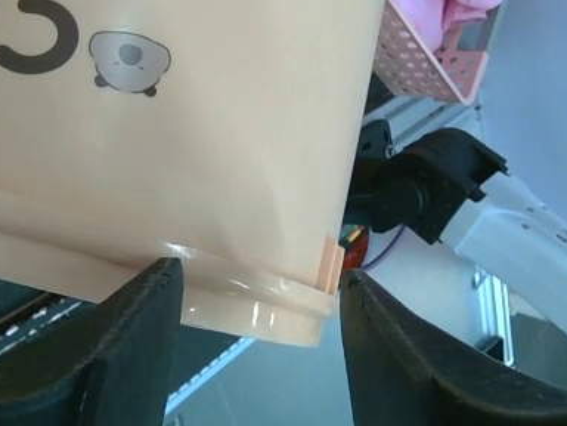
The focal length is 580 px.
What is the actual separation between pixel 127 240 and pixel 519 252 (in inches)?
13.54

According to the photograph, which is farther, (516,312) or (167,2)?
(516,312)

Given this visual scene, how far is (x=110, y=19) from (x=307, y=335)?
0.106 meters

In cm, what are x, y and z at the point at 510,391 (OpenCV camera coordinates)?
(2.9, 2.3, 7.4)

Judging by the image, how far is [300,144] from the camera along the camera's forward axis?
180mm

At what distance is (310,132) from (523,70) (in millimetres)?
596

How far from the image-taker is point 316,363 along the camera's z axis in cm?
56.9

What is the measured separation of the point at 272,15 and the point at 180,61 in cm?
3.6

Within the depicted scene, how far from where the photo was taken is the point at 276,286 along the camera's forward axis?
6.43 inches

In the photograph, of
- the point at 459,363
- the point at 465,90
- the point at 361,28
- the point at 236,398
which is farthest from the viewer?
the point at 465,90

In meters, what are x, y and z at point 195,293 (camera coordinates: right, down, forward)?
(-0.024, 0.022, 0.157)

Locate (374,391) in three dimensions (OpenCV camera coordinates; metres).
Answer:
(0.017, 0.033, 0.108)

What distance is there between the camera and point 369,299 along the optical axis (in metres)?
0.118

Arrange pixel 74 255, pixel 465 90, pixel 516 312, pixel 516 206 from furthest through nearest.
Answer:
pixel 516 312 > pixel 465 90 > pixel 516 206 > pixel 74 255

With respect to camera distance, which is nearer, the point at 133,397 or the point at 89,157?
the point at 133,397

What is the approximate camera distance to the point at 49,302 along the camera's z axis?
0.366 metres

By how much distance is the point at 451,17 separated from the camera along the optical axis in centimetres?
57.9

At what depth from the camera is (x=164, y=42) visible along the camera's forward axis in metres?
0.156

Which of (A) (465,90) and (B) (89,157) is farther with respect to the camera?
(A) (465,90)

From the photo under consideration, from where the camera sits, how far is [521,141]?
73.7 centimetres

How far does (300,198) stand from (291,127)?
0.072 ft

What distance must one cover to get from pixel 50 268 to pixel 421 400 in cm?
10.1

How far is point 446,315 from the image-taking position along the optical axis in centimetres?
75.4
